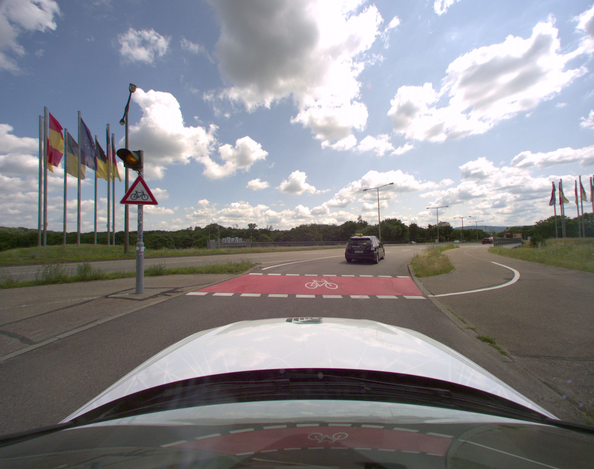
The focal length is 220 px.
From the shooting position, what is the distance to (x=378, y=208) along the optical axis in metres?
38.8

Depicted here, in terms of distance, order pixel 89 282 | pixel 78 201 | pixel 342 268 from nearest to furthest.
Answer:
pixel 89 282
pixel 342 268
pixel 78 201

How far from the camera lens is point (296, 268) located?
10.1 metres

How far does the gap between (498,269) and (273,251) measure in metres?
16.6

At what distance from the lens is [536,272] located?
25.8 ft

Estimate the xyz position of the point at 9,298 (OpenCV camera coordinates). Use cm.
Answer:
(-626, 138, 478)

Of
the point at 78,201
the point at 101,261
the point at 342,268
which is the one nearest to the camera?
the point at 342,268

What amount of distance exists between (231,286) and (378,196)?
120ft

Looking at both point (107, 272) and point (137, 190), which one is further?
point (107, 272)

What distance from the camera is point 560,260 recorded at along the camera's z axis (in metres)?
9.61

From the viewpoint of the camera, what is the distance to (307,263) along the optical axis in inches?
475

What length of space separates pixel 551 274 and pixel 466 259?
562cm

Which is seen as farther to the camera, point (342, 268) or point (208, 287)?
point (342, 268)

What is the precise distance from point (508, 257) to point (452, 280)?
8.71 metres

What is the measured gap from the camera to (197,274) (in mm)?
8177

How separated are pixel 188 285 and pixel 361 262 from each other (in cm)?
940

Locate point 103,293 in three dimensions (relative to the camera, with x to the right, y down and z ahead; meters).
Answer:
(-4.75, 1.44, 5.35)

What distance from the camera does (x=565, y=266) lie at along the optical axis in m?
8.60

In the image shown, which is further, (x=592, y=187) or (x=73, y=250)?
(x=592, y=187)

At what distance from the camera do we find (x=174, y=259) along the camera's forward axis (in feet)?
46.4

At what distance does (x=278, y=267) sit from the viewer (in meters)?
10.4

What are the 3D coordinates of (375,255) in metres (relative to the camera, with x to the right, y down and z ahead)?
(3.87, 1.17, 11.59)

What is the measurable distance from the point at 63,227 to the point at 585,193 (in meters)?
126
